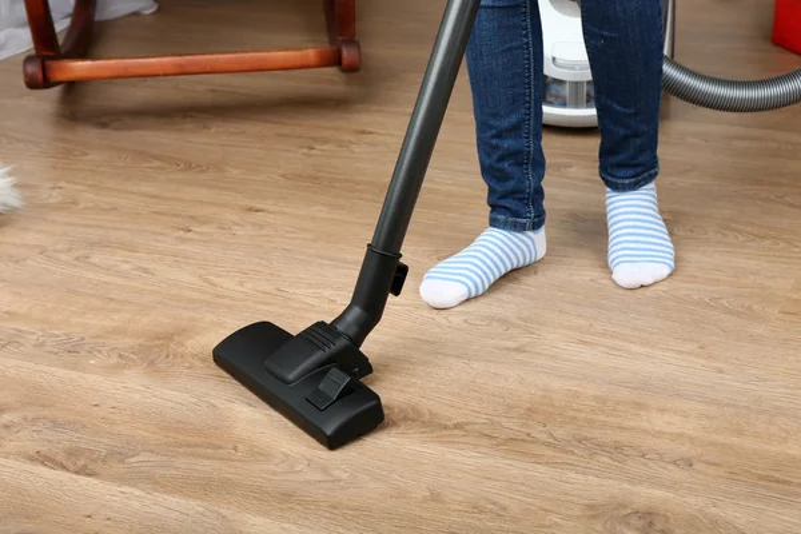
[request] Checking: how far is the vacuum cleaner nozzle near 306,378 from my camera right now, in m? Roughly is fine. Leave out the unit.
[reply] 2.1
